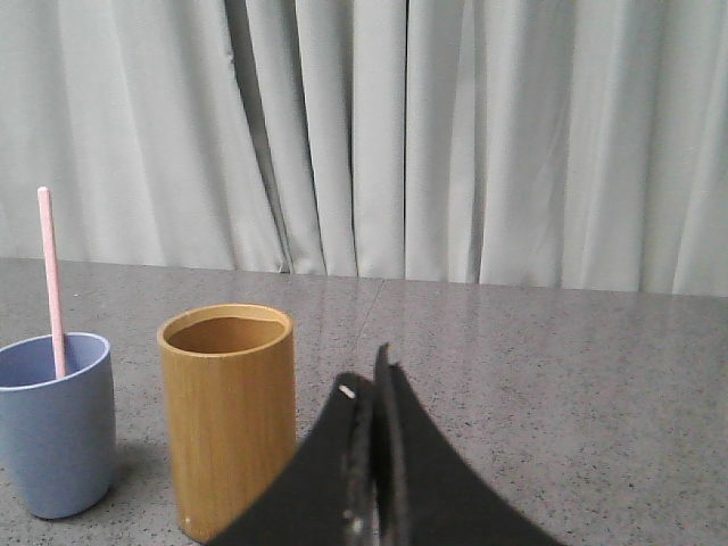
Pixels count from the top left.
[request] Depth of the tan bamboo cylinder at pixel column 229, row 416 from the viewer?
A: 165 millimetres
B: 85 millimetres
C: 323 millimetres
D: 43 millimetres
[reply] C
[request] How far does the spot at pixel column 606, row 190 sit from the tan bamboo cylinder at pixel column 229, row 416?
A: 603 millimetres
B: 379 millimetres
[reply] A
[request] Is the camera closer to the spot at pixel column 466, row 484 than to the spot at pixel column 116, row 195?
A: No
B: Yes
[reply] B
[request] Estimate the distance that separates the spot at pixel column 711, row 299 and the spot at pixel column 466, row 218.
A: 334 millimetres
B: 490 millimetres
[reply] A
